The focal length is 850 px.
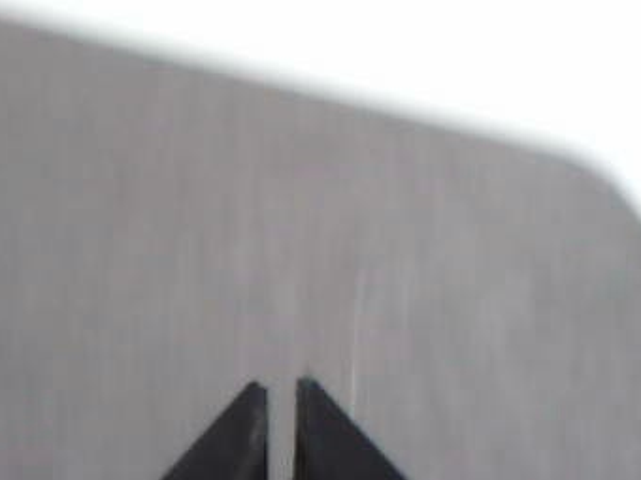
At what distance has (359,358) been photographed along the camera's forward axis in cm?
45.4

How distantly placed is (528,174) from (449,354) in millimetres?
299

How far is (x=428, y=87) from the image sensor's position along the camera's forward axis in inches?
29.16

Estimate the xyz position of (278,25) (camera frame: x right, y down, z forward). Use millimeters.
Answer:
(-35, -176, 689)

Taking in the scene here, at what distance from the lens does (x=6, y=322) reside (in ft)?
1.264

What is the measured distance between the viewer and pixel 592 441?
1.530 ft

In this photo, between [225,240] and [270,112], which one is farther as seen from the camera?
[270,112]

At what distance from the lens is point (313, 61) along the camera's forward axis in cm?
71.2

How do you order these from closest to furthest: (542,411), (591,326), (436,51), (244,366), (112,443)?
1. (112,443)
2. (244,366)
3. (542,411)
4. (591,326)
5. (436,51)

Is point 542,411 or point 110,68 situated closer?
point 542,411

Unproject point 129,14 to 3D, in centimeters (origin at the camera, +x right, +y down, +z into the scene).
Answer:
(-15.2, -18.0, 66.3)

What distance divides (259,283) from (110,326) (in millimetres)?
98

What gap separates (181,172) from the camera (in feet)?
1.780

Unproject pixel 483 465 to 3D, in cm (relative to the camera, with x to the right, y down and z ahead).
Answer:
(7.8, 10.9, 42.1)

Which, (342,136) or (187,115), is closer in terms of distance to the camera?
(187,115)

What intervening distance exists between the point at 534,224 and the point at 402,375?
25.0 centimetres

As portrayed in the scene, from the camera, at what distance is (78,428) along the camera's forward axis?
0.352m

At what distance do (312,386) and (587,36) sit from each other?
2.216 ft

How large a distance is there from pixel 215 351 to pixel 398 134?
0.347 m

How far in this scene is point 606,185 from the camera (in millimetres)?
779

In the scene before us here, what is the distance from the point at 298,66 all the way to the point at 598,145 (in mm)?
291

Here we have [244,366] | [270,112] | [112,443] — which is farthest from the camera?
[270,112]

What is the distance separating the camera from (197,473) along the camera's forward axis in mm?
94
